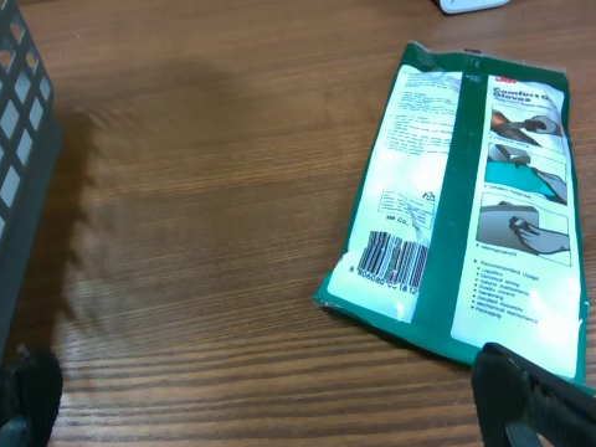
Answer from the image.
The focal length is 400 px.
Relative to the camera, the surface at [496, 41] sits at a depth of 40.6 cm.
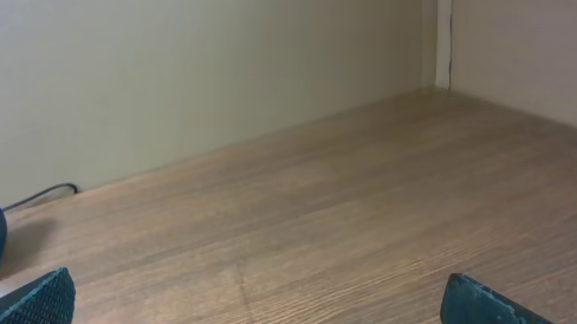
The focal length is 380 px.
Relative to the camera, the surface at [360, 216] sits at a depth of 42.6 cm.
